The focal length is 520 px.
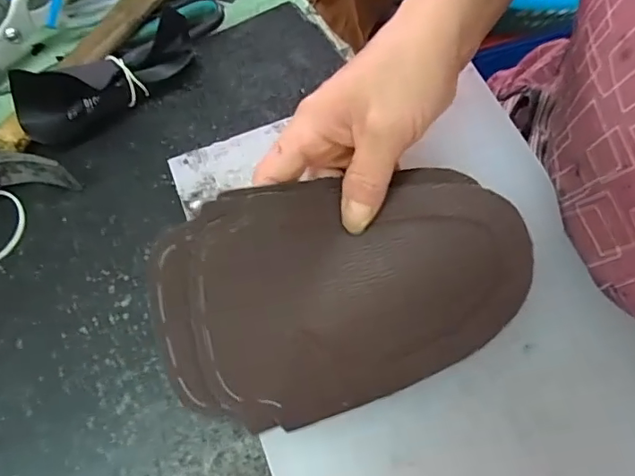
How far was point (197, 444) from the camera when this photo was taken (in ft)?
0.89

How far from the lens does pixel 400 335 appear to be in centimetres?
25.8

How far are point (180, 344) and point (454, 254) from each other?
0.14 meters

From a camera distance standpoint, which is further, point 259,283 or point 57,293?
point 57,293

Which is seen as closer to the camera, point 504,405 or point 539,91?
point 504,405

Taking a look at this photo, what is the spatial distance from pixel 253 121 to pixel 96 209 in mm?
118

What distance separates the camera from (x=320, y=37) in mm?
377

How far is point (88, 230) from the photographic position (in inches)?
12.65

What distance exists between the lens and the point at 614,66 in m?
0.23

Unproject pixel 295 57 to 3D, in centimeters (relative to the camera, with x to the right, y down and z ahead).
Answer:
(-1.6, -12.8, 36.9)

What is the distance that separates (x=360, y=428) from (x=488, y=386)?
6.4 centimetres

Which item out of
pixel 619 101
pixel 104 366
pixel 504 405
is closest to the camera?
pixel 619 101

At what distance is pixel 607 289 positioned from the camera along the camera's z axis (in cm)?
25.3

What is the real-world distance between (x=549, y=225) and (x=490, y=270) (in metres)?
0.06

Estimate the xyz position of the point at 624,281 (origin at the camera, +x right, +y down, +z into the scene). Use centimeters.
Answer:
(13.8, 2.0, 24.2)

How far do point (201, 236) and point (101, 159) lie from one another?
0.15 metres

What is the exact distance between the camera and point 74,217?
0.33 m

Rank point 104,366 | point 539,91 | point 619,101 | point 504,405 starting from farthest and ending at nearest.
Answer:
1. point 539,91
2. point 104,366
3. point 504,405
4. point 619,101

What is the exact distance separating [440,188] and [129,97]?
0.717 ft

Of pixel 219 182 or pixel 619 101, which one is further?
pixel 219 182

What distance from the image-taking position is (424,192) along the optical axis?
0.27 metres

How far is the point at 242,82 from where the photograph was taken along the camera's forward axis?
0.36 m

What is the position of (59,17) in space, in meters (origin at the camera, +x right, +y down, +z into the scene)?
(-0.197, -0.168, 0.388)
